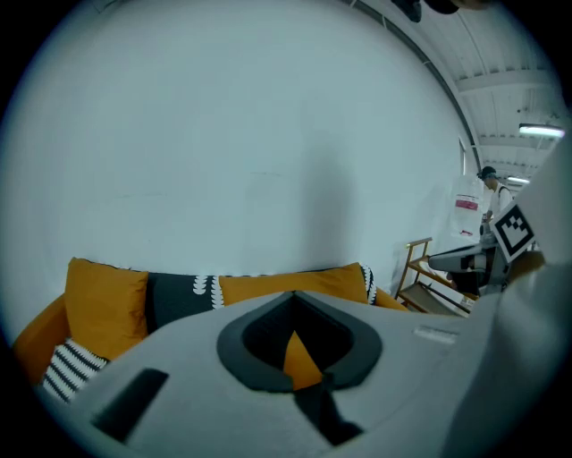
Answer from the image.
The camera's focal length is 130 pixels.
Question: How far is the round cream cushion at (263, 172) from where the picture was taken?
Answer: I can't answer that: there isn't a round cream cushion in the photo.

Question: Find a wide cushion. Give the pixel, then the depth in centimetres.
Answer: (269, 288), 38.2cm

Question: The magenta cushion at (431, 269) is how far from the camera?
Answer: There isn't a magenta cushion in this view.

